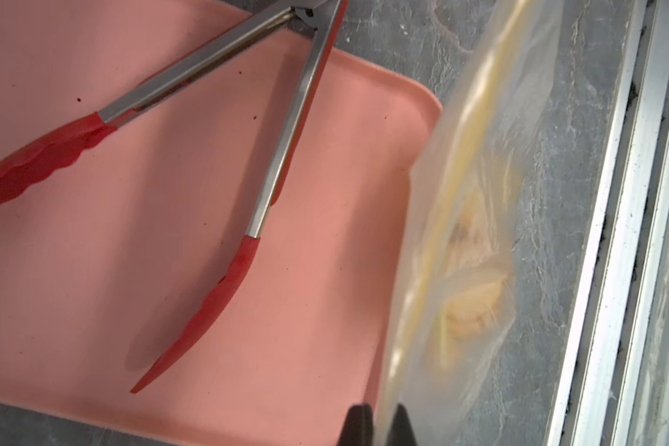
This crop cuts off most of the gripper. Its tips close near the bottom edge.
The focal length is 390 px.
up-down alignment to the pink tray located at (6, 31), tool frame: up 2.8 in
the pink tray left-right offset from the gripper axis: left 7.9 in
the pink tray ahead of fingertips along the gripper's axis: 6.6 in
